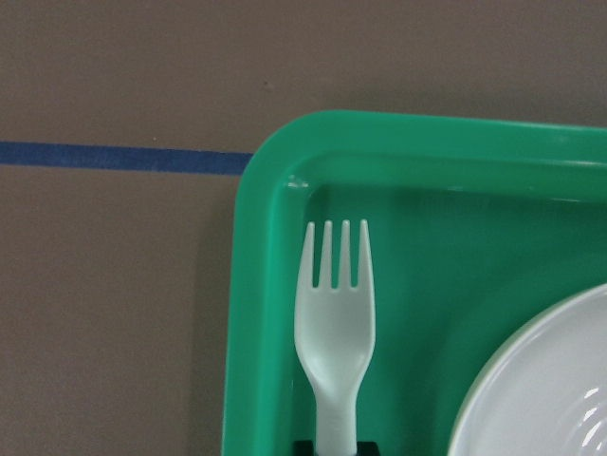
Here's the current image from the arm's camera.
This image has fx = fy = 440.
camera-to-spot at pixel [323, 303] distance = 15.4 cm
camera-to-spot at pixel [322, 409] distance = 14.1 cm
camera-to-spot at pixel [9, 344] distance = 19.3 cm
